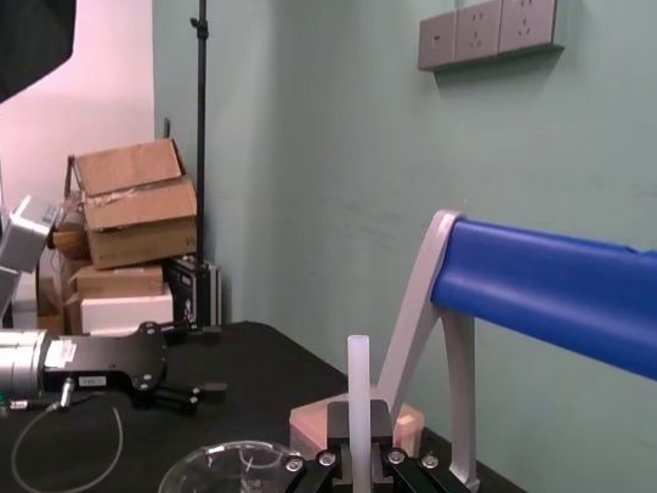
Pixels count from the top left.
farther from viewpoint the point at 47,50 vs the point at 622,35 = The point at 47,50.
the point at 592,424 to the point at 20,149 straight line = 2484 millimetres.
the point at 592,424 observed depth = 676 millimetres.
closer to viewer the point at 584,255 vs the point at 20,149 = The point at 584,255.
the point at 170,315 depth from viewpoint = 1710 millimetres.
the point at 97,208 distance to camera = 1654 millimetres.
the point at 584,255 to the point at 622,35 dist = 475 millimetres.
